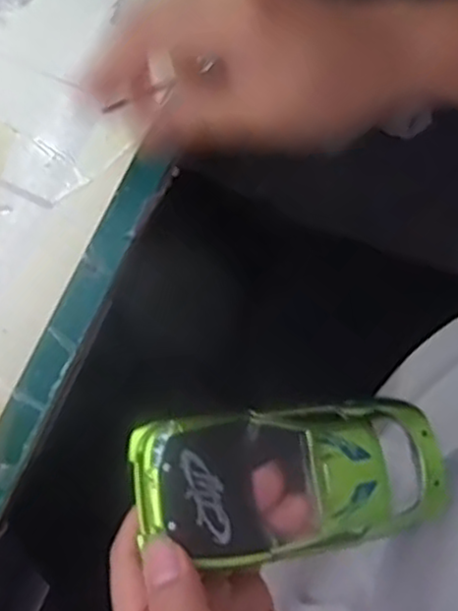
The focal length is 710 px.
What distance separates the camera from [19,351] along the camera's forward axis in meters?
0.304

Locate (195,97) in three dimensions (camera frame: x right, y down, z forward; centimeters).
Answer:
(-1.2, -7.4, 24.7)

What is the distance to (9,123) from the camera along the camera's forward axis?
31.2 cm

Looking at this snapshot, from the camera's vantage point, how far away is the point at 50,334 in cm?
30.6

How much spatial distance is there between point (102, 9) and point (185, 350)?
295 millimetres

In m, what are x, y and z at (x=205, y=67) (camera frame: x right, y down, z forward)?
(-0.008, -0.083, 0.241)

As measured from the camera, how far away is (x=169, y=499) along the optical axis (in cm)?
27.6

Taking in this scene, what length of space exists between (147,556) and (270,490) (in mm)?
50

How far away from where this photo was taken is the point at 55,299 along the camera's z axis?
1.009 feet

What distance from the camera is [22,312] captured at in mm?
305

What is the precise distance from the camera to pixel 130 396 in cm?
54.4

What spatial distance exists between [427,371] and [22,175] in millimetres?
262

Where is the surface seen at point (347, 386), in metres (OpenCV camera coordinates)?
(0.084, 0.054, 0.568)

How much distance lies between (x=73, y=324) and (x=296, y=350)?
28.9 centimetres

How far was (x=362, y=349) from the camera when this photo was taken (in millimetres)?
570

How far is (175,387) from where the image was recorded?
0.554 meters
